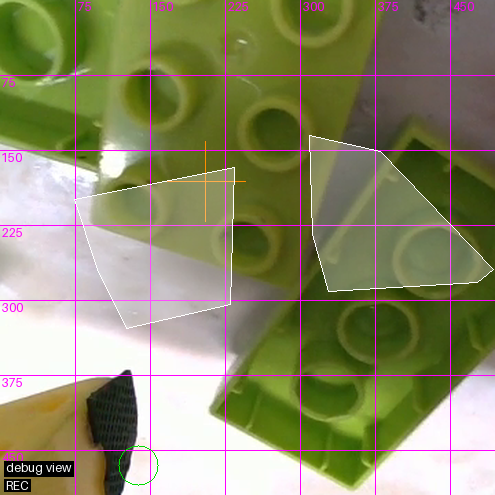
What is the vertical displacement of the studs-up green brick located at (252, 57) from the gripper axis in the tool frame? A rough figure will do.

Up by 6 centimeters.

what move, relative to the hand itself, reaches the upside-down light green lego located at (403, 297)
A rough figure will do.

Right by 1 centimeter / up by 2 centimeters / forward by 0 centimeters.

